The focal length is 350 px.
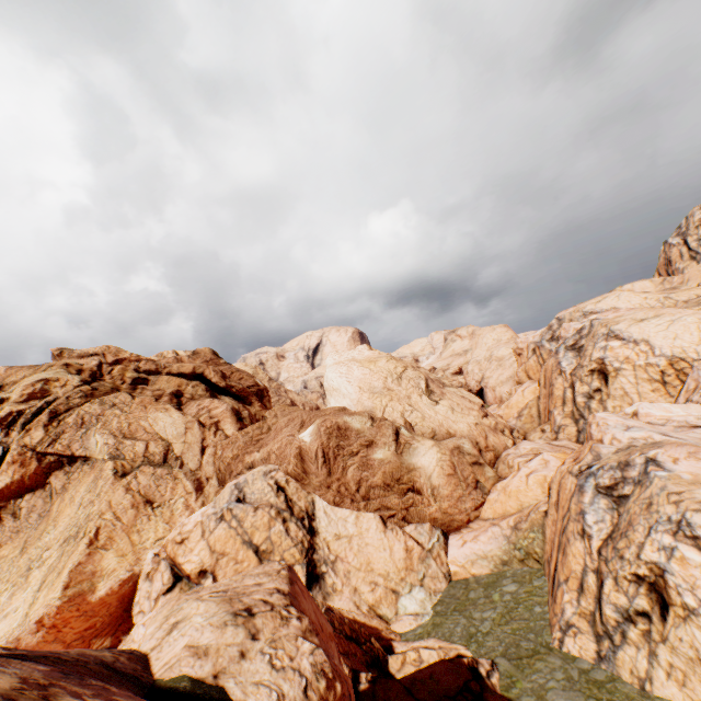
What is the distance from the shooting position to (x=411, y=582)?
24250 mm

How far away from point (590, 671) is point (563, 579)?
135 inches

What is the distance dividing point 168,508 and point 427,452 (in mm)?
22749

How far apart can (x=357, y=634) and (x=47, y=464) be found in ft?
95.8

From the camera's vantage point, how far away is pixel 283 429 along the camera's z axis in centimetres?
3281

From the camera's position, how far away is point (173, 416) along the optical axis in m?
36.1

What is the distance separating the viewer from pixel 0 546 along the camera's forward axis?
26641 mm

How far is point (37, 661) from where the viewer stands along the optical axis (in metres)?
4.80

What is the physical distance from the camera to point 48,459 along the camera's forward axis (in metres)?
29.9

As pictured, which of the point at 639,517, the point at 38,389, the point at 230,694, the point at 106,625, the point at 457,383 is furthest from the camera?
the point at 457,383

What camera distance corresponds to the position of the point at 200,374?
44.6 meters

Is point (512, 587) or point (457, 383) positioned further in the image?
point (457, 383)

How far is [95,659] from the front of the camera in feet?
19.1

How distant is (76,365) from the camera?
3744 centimetres

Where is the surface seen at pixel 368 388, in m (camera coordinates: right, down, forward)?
(2.07, 4.34, 40.22)

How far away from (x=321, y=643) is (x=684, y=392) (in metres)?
33.4

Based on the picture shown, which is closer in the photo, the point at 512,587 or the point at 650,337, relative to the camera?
the point at 512,587

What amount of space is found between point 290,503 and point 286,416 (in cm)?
1121

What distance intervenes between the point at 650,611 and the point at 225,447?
110ft

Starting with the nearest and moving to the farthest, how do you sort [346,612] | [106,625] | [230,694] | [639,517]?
[230,694] < [639,517] < [346,612] < [106,625]

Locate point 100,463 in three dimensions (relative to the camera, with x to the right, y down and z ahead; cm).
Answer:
(-2191, 993, 3069)

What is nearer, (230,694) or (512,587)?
(230,694)

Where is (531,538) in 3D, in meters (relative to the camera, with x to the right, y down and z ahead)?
(12.08, 12.52, 23.36)
